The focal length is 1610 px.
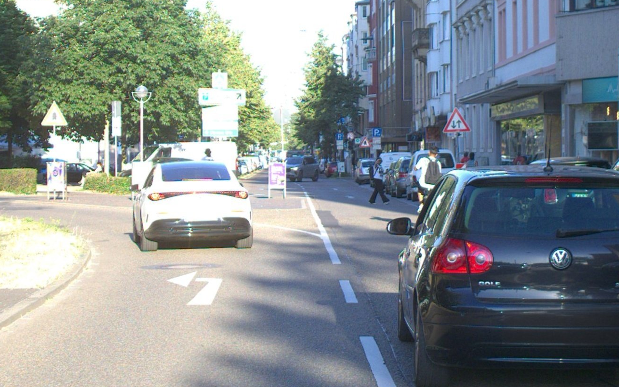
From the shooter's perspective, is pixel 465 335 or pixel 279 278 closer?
pixel 465 335

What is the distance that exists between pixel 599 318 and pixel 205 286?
9881 millimetres

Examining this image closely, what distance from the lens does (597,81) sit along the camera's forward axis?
4849cm

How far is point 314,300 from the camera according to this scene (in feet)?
56.0

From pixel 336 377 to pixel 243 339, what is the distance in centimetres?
235

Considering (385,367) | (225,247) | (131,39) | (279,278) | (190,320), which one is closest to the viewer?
(385,367)

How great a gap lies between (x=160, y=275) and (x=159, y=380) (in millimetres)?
9580

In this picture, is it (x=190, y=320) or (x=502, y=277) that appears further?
(x=190, y=320)

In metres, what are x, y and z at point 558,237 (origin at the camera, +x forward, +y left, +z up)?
(9.63, -1.48, -0.26)

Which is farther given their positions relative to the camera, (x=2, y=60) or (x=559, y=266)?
(x=2, y=60)

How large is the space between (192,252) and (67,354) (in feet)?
42.3

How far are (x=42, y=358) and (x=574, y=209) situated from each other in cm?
472

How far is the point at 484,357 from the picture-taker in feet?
31.3

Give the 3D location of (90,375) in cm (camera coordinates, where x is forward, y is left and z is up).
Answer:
(1144, 155, -128)

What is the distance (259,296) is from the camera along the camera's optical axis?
57.3 feet

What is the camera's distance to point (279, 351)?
1274cm

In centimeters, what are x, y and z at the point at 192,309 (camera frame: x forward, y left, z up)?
(1616, 117, -115)

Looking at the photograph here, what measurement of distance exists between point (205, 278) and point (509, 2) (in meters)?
49.5

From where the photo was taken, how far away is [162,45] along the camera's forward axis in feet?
224

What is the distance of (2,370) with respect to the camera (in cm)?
1176

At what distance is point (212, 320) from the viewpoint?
15.2 m

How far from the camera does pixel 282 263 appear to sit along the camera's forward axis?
2268 centimetres

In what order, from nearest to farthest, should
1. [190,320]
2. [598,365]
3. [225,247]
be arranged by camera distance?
[598,365]
[190,320]
[225,247]
